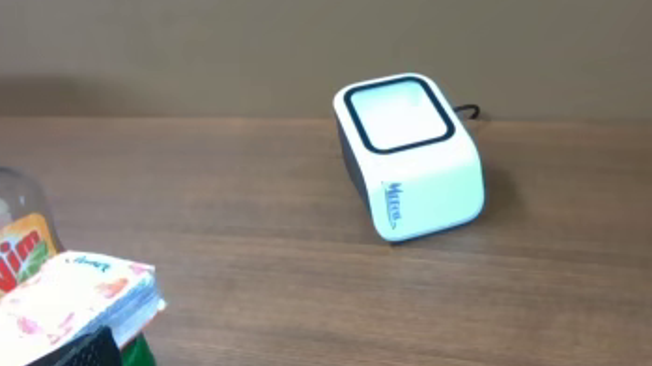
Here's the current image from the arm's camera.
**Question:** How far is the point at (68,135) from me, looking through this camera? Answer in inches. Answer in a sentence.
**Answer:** Looking through the camera, the point at (68,135) is about 30.2 inches away.

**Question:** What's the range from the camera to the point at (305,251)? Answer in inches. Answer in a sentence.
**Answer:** From where the picture was taken, the point at (305,251) is about 18.3 inches away.

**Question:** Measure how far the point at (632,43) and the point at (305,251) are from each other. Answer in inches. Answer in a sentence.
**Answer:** The estimated distance from the point at (305,251) to the point at (632,43) is 14.0 inches.

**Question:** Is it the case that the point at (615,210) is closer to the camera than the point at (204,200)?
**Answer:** Yes

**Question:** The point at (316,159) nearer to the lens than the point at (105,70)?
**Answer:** Yes

